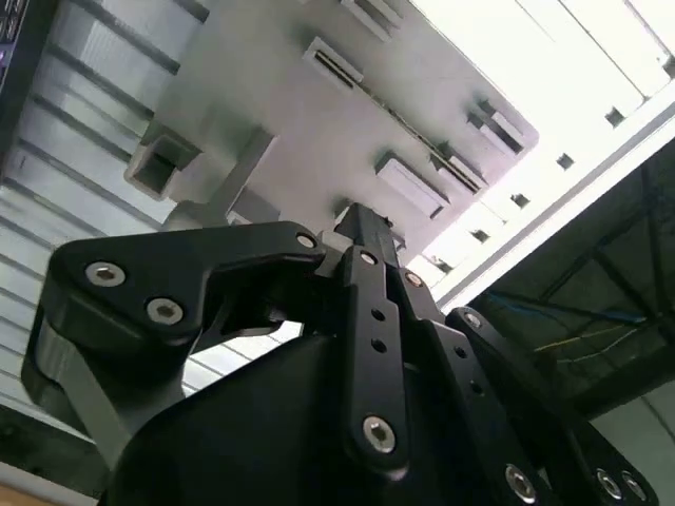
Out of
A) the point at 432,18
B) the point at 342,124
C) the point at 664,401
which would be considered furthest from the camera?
the point at 664,401

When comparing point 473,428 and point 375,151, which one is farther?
point 375,151

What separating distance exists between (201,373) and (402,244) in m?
0.255

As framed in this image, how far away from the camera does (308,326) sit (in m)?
0.117

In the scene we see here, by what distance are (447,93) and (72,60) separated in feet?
0.817

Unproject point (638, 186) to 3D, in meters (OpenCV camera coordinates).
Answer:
(0.813, -0.171, 1.110)

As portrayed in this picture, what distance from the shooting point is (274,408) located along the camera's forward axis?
70 mm

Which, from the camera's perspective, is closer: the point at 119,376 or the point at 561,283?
the point at 119,376

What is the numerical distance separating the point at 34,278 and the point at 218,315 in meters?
0.367

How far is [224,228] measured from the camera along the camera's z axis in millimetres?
104

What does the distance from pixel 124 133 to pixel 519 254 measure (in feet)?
1.038

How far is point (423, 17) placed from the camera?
24.9 centimetres

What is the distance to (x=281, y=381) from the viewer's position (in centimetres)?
7.6

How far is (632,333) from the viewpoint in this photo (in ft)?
4.409

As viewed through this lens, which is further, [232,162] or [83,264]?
[232,162]

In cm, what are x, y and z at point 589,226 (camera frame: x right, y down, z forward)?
(71.6, -6.7, 117.3)

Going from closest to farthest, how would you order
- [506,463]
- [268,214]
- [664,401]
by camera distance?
[506,463] < [268,214] < [664,401]

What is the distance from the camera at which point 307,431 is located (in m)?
0.068

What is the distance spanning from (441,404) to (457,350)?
1.7 cm

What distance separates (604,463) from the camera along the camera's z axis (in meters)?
0.086

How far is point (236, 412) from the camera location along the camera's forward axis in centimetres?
6.6

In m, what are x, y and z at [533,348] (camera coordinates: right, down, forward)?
(0.677, 0.339, 1.427)

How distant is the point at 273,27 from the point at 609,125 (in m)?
0.233
